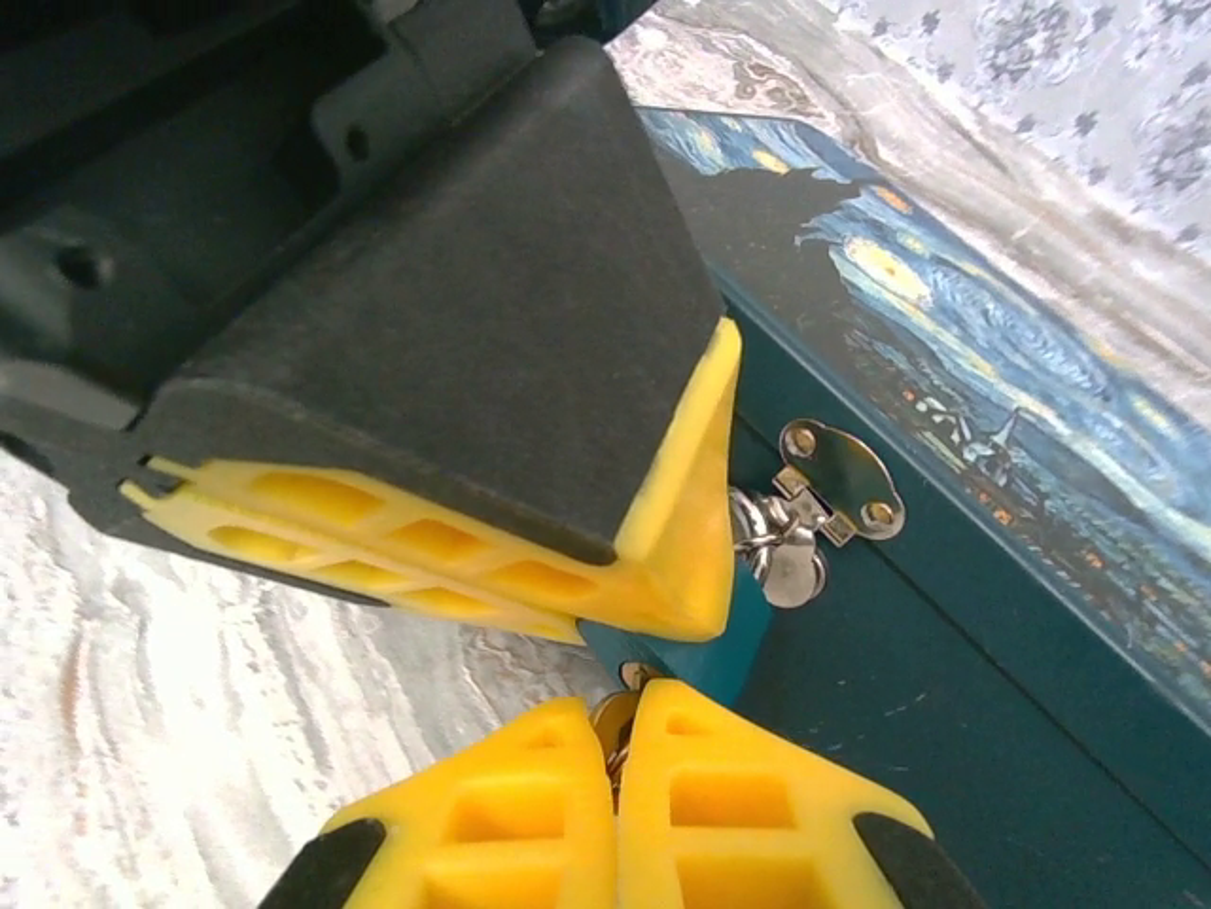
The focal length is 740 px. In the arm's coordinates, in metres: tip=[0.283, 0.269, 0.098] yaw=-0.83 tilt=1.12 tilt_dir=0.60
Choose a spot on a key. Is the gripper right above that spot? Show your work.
Key: pixel (614, 722)
Going straight down, the gripper lands at: (510, 852)
Error right in the picture ≈ -0.003 m
Error up in the picture ≈ -0.002 m
Picture right, in the arm's axes = (cos(yaw), sin(yaw)) = (cos(-0.83), sin(-0.83)) = (0.675, -0.738)
Picture up, in the arm's axes = (-sin(yaw), cos(yaw)) = (0.738, 0.675)
Move = error right × picture right + error up × picture up = -0.003 × (0.675, -0.738) + (-0.002) × (0.738, 0.675) = (-0.004, 0.001) m
Target = tip + move = (0.283, 0.269) + (-0.004, 0.001) = (0.279, 0.270) m
Length of the move = √((-0.004)² + 0.001²) = 0.004 m
Lined up (within 0.02 m)? 0.004 < 0.02, so yes
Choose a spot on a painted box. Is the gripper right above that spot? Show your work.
Painted box: pixel (982, 625)
Going straight down, the gripper lands at: (510, 852)
Error right in the picture ≈ 0.053 m
Error up in the picture ≈ 0.017 m
Picture right, in the arm's axes = (cos(yaw), sin(yaw)) = (cos(-0.83), sin(-0.83)) = (0.675, -0.738)
Picture up, in the arm's axes = (-sin(yaw), cos(yaw)) = (0.738, 0.675)
Move = error right × picture right + error up × picture up = 0.053 × (0.675, -0.738) + 0.017 × (0.738, 0.675) = (0.048, -0.028) m
Target = tip + move = (0.283, 0.269) + (0.048, -0.028) = (0.331, 0.241) m
Length of the move = √(0.048² + (-0.028)²) = 0.056 m
Lined up (within 0.02 m)? 0.056 ≥ 0.02, so no
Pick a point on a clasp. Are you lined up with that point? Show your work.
Clasp: pixel (835, 472)
Going straight down, the gripper lands at: (510, 852)
Error right in the picture ≈ 0.032 m
Error up in the picture ≈ 0.038 m
Picture right, in the arm's axes = (cos(yaw), sin(yaw)) = (cos(-0.83), sin(-0.83)) = (0.675, -0.738)
Picture up, in the arm's axes = (-sin(yaw), cos(yaw)) = (0.738, 0.675)
Move = error right × picture right + error up × picture up = 0.032 × (0.675, -0.738) + 0.038 × (0.738, 0.675) = (0.050, 0.002) m
Target = tip + move = (0.283, 0.269) + (0.050, 0.002) = (0.333, 0.271) m
Length of the move = √(0.050² + 0.002²) = 0.050 m
Lined up (within 0.02 m)? 0.050 ≥ 0.02, so no
